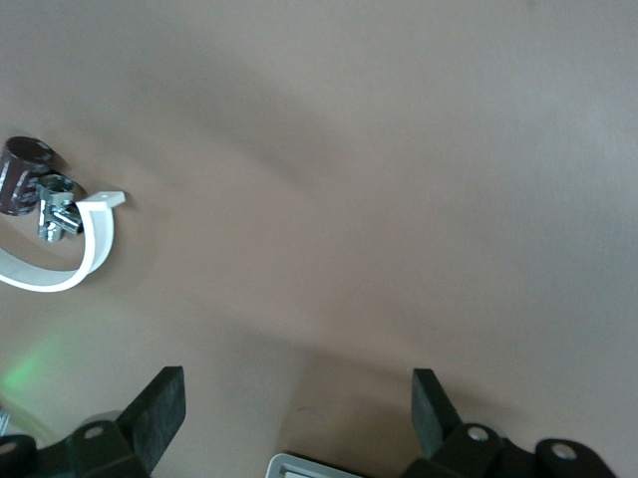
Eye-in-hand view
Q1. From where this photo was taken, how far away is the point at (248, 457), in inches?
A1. 18.2 inches, roughly.

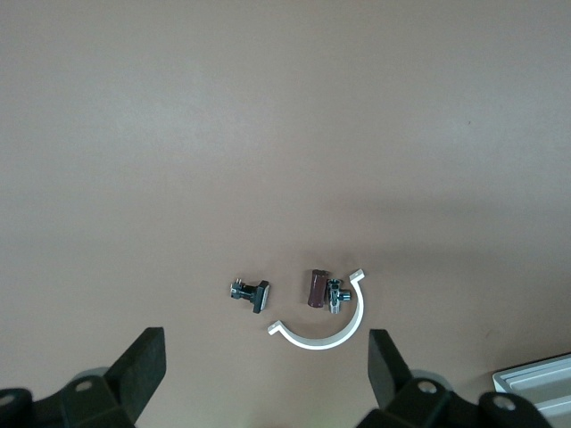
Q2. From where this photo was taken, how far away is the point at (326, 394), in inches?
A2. 26.0 inches, roughly.

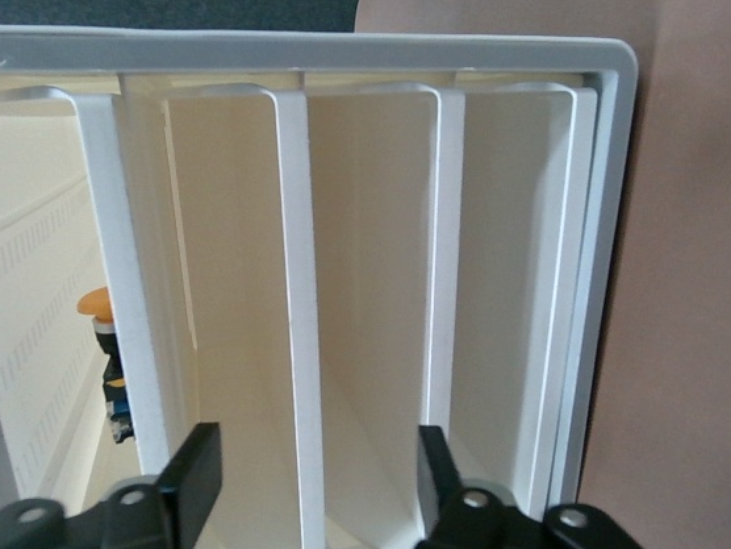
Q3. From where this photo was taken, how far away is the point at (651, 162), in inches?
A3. 9.0 inches, roughly.

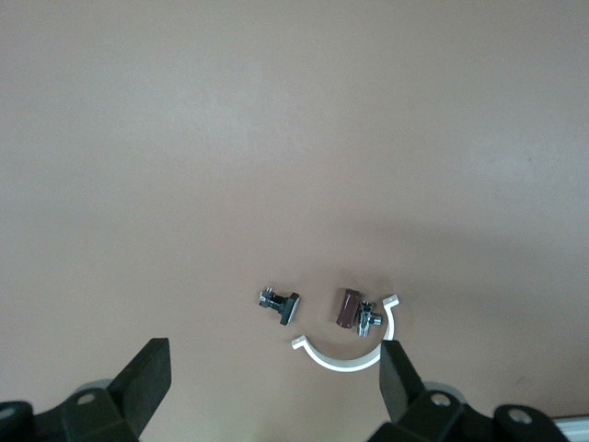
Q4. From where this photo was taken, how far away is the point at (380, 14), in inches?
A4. 21.3 inches, roughly.

